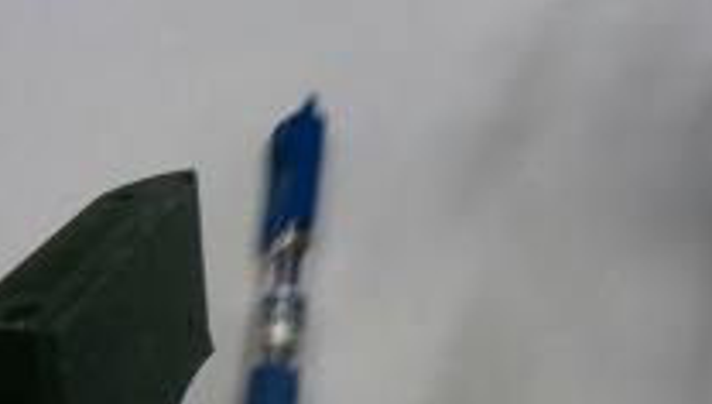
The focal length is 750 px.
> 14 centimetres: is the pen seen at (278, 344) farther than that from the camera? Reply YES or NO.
YES.
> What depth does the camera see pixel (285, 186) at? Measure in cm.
20.9 centimetres.
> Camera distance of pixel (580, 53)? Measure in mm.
275 millimetres.
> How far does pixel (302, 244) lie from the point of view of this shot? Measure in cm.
20.1 centimetres.
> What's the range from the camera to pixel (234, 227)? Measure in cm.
20.9 centimetres.
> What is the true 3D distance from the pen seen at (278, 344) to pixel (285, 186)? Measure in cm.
4.9 centimetres.
